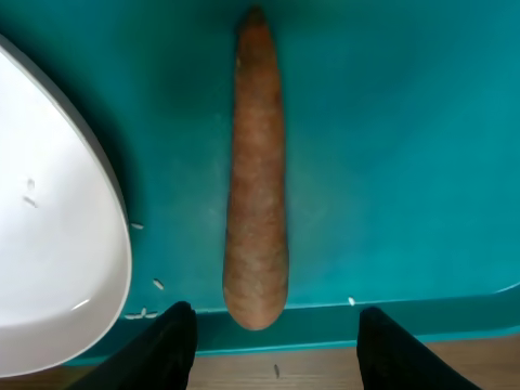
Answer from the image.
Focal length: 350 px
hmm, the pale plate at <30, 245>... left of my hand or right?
Left.
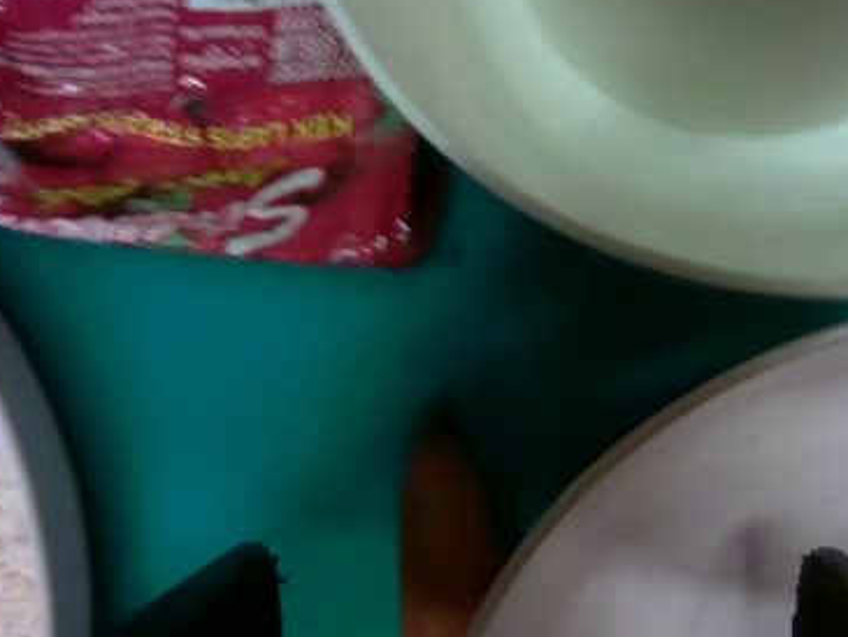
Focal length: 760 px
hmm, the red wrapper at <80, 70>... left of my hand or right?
Left.
